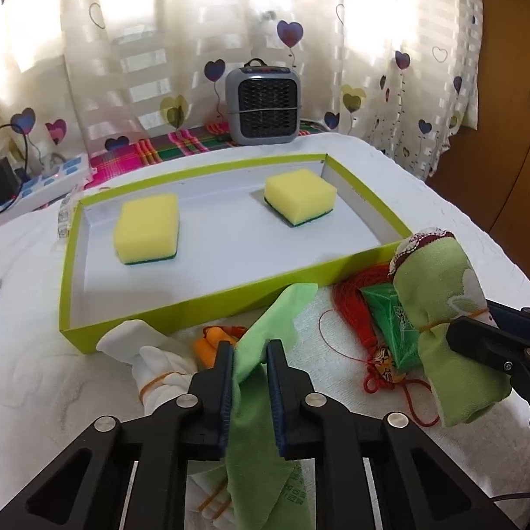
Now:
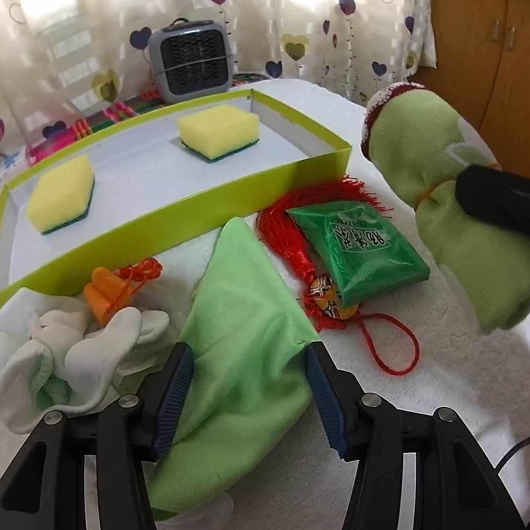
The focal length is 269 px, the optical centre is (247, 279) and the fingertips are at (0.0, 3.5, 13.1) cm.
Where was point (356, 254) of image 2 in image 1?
[408, 333]
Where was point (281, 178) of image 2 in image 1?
[358, 260]
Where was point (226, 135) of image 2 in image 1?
[309, 204]
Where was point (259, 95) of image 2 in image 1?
[332, 162]
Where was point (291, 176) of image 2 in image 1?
[366, 259]
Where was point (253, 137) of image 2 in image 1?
[329, 207]
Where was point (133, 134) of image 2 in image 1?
[215, 178]
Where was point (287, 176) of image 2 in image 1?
[363, 259]
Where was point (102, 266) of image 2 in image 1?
[218, 327]
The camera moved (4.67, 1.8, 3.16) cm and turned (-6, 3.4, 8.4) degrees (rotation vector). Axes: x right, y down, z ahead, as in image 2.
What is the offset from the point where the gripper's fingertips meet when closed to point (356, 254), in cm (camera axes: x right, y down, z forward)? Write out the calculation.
In image 1: (408, 333)
Lens distortion: too large to triangulate
Depth by eye ≈ 14.0 cm
Right of the camera ≈ 6.0 cm
Down from the camera ≈ -1.4 cm
Offset = (right, down, depth) − fingertips = (6.0, -1.4, 14.0) − (0.0, 3.5, 13.1) = (6.0, -4.9, 0.9) cm
Between the fingers? no
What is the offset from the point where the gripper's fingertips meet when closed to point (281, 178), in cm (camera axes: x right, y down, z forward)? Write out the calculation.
In image 1: (358, 260)
Lens distortion: too large to triangulate
Depth by eye ≈ 15.8 cm
Right of the camera ≈ 2.1 cm
Down from the camera ≈ -6.3 cm
Offset = (right, down, depth) − fingertips = (2.1, -6.3, 15.8) − (0.0, 3.5, 13.1) = (2.1, -9.8, 2.7) cm
Between the fingers? no
